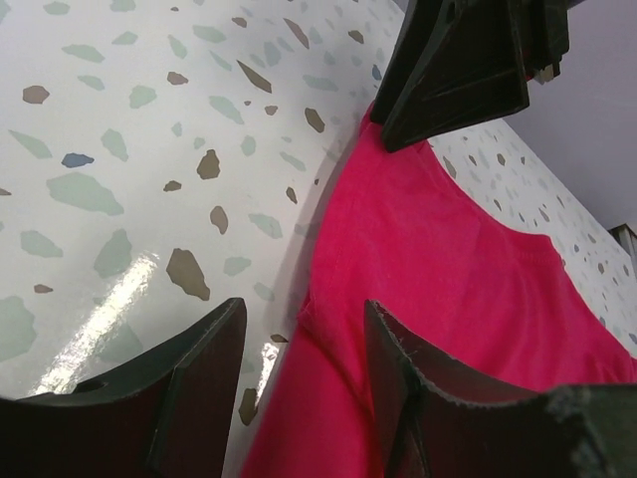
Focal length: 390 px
Question: What's the z-distance of the shirt @ (447, 269) from the camera?
Answer: 0.247 metres

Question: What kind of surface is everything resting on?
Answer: It is a pale, terrazzo-like surface with grey-green and brown flecks.

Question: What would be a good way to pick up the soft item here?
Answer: Pinch an edge and lift gently.

Question: How far is the surface at (286, 326) from the surface at (185, 31)?
Answer: 0.175 metres

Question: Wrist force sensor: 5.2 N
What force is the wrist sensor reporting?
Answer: 5.2 N

Question: Quick check: how far is the shirt @ (447, 269) from the surface at (525, 260)?
Answer: 0.136 metres

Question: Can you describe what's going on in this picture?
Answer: A piece of red fabric lies on a pale, speckled surface. Black gripper fingers are visible along the bottom of the view, and another black gripper reaches in from the top and appears to be holding the fabric. Light reflects off the surface on the left.

